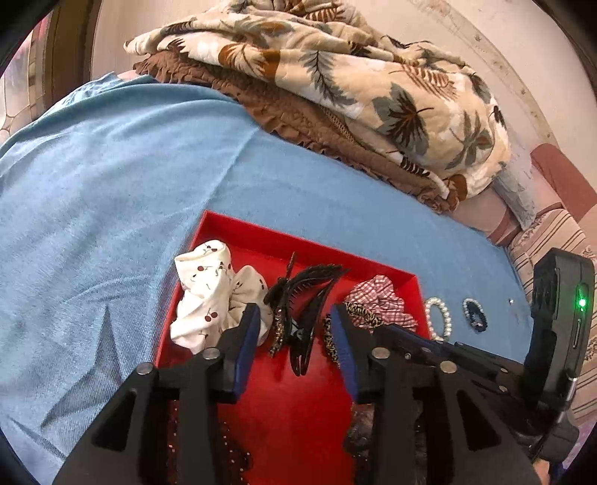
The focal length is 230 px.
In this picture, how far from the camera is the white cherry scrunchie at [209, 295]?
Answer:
Roughly 0.114 m
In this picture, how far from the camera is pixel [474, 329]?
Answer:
Roughly 0.292 m
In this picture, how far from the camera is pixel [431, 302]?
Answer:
Roughly 0.277 m
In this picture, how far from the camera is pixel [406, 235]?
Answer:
Roughly 0.350 m
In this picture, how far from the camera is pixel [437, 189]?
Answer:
Roughly 0.451 m
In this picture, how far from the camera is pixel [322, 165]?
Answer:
Roughly 0.374 m
